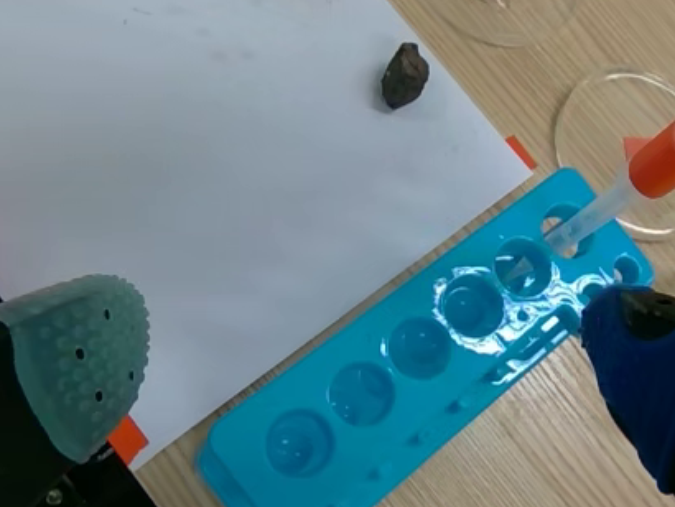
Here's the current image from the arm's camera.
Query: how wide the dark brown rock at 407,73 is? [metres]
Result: Something like 0.018 m.
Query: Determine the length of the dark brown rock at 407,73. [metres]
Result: I make the dark brown rock at 407,73 about 0.026 m.
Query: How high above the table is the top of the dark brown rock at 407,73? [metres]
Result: It reaches 0.021 m.
